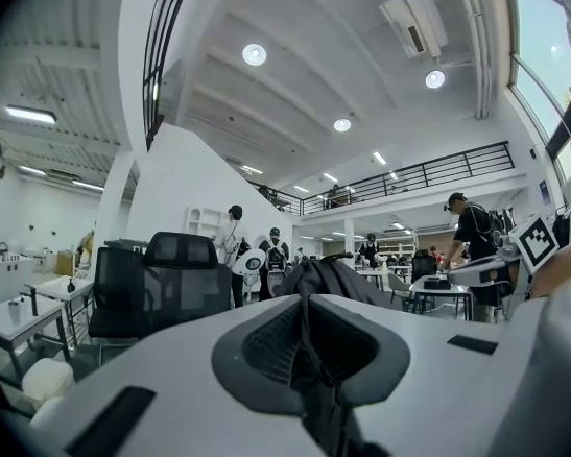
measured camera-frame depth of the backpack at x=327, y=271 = 31 cm
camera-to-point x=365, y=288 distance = 30 cm
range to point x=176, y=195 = 271 cm
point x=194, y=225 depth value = 287 cm
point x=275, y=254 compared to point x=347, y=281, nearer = point x=347, y=281
